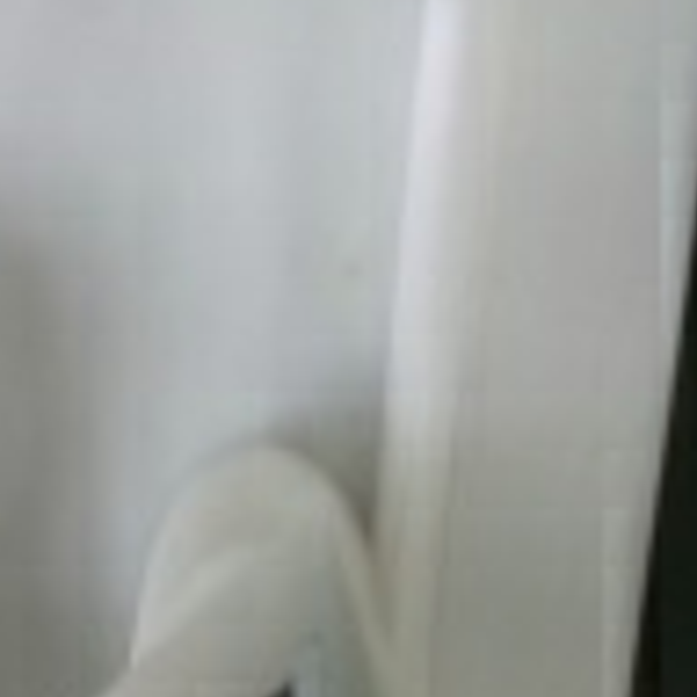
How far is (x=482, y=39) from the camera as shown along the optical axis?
118 millimetres

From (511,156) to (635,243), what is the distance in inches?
0.53

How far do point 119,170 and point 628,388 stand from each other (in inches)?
2.41

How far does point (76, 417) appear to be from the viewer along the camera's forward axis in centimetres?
14.3

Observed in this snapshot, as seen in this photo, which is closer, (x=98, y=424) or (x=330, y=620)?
(x=330, y=620)

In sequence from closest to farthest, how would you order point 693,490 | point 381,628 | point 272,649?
1. point 272,649
2. point 381,628
3. point 693,490

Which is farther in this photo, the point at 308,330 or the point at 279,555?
the point at 308,330

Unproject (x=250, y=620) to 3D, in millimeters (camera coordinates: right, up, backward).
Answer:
(-10, -15, -113)

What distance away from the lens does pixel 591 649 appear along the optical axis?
0.125 metres

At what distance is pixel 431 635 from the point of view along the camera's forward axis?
12.4 cm

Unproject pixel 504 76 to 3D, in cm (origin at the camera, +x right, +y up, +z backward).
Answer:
(1.5, 1.5, -11.8)

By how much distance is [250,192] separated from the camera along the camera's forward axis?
0.142m

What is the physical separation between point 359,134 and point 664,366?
1.58 inches

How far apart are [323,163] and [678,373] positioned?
0.155ft

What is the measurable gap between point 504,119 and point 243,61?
0.036 metres

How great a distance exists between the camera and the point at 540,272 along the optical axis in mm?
120

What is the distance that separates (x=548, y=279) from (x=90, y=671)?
2.61 inches

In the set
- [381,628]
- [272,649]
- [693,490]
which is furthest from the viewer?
[693,490]

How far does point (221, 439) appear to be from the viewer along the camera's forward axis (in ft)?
0.477

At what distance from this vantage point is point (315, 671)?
100 mm

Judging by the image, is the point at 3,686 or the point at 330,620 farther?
the point at 3,686

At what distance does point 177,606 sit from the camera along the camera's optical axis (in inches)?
5.00

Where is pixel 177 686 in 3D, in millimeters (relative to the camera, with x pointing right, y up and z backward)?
(-17, -19, -113)
